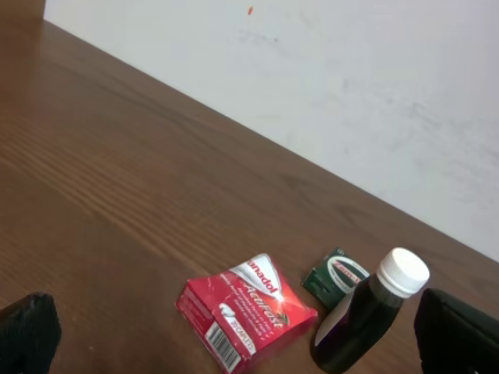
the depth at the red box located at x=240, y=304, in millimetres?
Around 272 mm.
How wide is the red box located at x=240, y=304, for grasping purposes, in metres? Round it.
0.08 m, roughly.
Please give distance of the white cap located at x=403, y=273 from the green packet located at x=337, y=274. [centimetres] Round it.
Just about 11 cm.
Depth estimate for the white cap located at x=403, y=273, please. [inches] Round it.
Depth: 10 in.
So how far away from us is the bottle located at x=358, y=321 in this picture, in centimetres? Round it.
It's 27 cm away.
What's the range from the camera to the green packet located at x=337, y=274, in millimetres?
363 mm, roughly.
